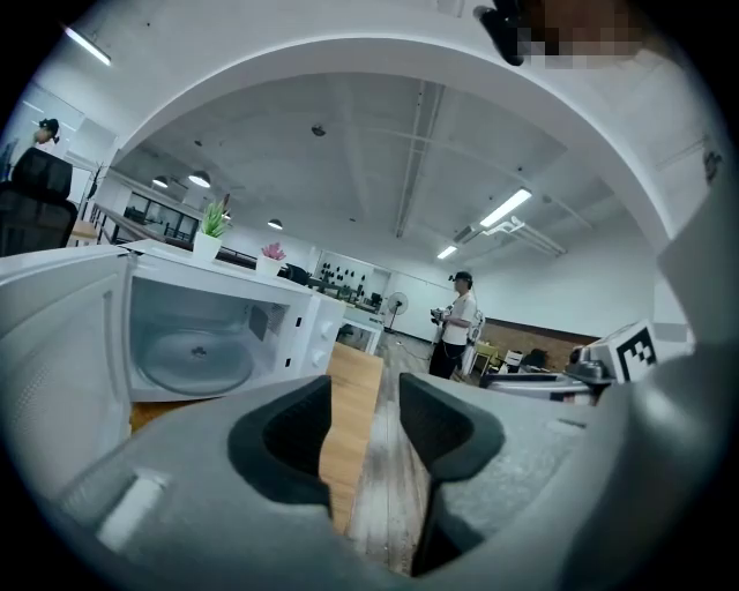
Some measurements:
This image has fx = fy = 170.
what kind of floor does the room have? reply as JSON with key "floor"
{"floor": "grayish wood-look planks"}

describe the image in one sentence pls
A fisheye view past two dark gripper fingers shows an open, empty white microwave with two potted plants on top, and a person in a white shirt and dark cap standing further back in a large room.

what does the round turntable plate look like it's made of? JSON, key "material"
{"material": "glass"}

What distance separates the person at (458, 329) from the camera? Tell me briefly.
I'd say 1.81 meters.

